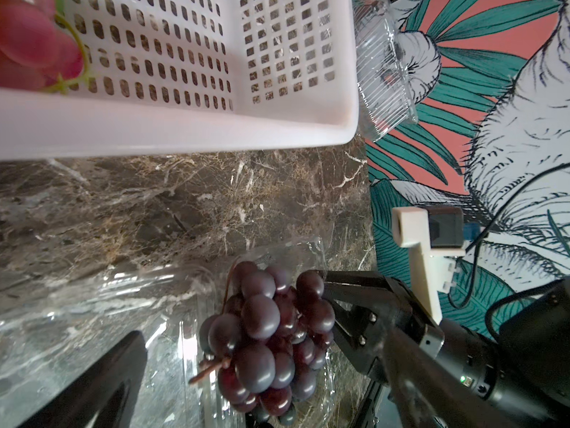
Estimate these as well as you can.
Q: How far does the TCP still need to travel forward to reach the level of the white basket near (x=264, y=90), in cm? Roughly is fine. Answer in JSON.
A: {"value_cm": 19}
